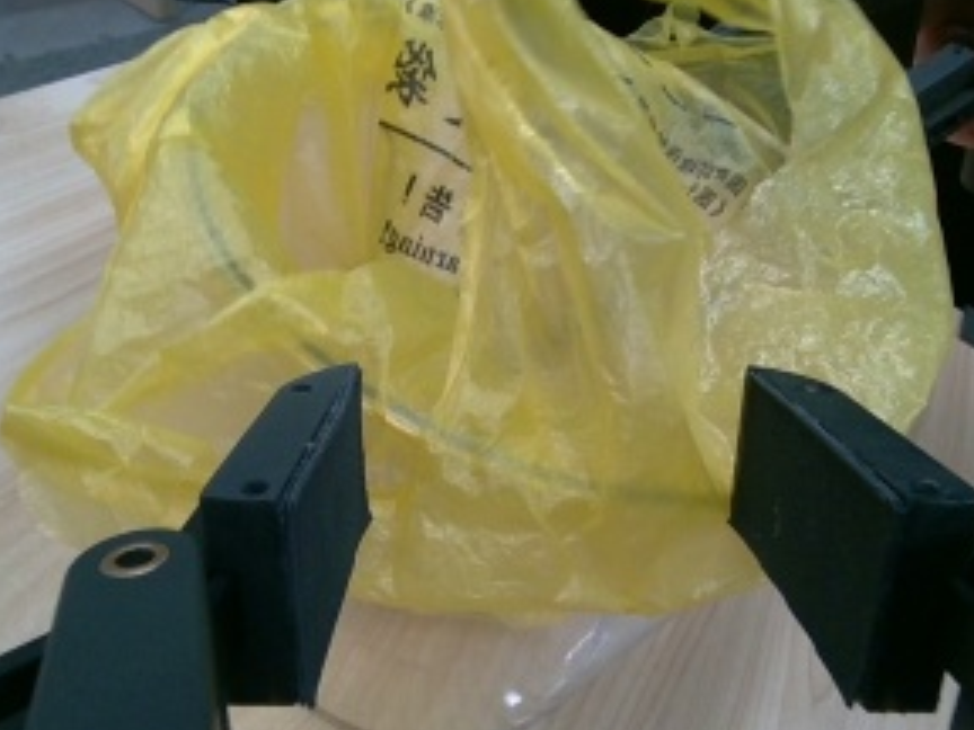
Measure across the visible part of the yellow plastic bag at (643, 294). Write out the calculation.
Actual size ~ 18.9 cm
Opposite edges: (103, 294), (948, 294)
Size in pixels = 948 - 103 = 845 px
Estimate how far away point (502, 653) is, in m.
0.252
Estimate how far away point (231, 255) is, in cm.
16.0
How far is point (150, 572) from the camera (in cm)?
6.7
